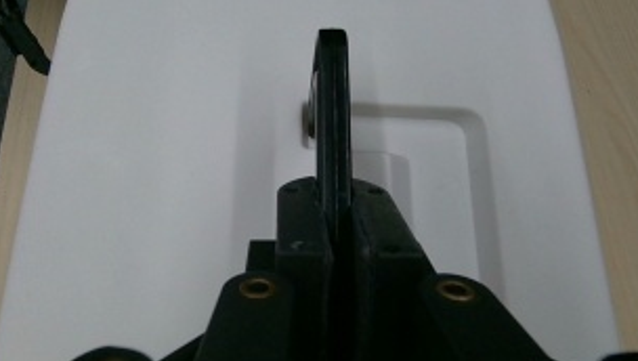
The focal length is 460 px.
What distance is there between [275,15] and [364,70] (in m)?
0.035

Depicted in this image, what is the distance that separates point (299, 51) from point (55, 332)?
0.104 metres

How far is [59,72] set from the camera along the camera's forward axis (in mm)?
133

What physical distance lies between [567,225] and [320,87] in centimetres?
7.8

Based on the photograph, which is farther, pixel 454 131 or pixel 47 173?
pixel 454 131

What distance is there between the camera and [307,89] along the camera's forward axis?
0.139 metres

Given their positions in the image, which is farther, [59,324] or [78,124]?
[78,124]

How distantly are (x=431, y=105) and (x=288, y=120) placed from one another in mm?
44

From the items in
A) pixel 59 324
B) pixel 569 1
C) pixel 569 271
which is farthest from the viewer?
pixel 569 1

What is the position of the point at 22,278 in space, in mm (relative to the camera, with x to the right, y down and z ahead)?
(-70, 23, 102)

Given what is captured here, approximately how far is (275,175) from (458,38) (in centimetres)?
8.0

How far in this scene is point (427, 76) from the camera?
0.482 feet

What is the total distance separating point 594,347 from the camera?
0.368ft

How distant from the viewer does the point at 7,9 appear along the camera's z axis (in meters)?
0.252

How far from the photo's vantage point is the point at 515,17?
6.46 inches

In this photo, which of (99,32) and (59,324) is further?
(99,32)

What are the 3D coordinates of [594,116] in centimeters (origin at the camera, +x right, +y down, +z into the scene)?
(23.3, -5.5, 40.6)

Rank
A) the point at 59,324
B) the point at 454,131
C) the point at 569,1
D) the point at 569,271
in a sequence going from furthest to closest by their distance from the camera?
the point at 569,1 → the point at 454,131 → the point at 569,271 → the point at 59,324

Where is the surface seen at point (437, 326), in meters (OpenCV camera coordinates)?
(0.016, 0.020, 0.062)

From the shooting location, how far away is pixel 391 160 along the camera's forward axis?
139 millimetres

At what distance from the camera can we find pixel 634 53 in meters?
0.440

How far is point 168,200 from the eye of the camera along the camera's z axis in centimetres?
11.8

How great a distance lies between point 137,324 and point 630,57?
489 millimetres
